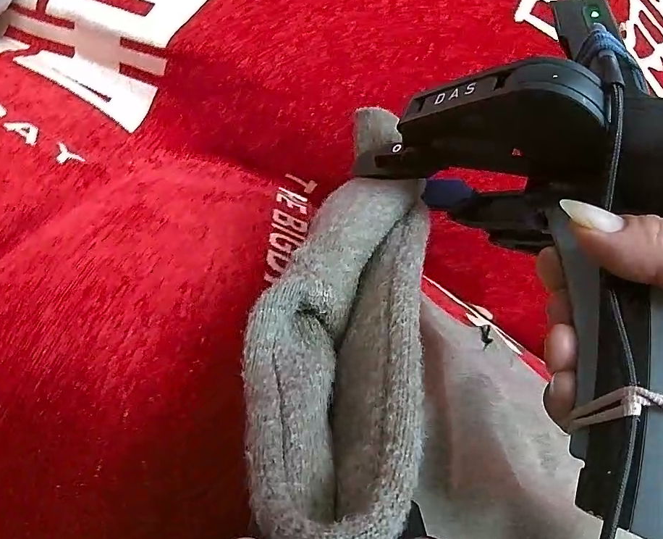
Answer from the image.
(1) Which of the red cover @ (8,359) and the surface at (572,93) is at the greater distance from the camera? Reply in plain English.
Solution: Looks like the red cover @ (8,359).
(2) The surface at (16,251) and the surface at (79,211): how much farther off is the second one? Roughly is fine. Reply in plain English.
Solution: Around 62 mm, I think.
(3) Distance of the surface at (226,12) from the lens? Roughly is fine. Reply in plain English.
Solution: 376 mm or so.
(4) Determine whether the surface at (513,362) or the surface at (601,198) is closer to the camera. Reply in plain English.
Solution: I'd say the surface at (601,198).
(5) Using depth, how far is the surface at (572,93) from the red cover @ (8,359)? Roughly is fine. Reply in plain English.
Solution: My estimate is 219 mm.
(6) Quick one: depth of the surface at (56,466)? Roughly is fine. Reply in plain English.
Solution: It's about 120 mm away.
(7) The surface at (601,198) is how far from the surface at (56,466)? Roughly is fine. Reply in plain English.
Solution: Best guess: 200 mm.
